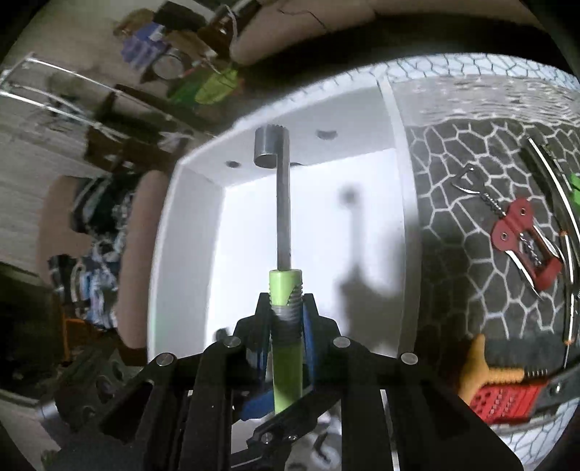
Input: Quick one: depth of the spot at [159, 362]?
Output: 0.062 meters.
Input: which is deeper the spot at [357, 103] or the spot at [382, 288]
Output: The spot at [382, 288].
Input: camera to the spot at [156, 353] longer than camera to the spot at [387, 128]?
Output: Yes.
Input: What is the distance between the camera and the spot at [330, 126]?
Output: 0.205 meters.
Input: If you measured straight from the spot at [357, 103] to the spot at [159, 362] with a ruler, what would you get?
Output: 0.224 meters.
